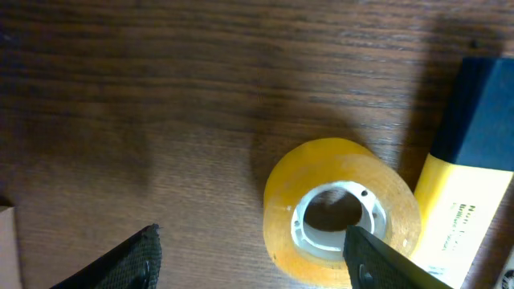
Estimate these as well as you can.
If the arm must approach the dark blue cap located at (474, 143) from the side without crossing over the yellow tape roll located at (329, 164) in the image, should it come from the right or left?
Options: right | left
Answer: right
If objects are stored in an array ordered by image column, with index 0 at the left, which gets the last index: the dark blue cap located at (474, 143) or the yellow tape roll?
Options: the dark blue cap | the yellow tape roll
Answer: the dark blue cap
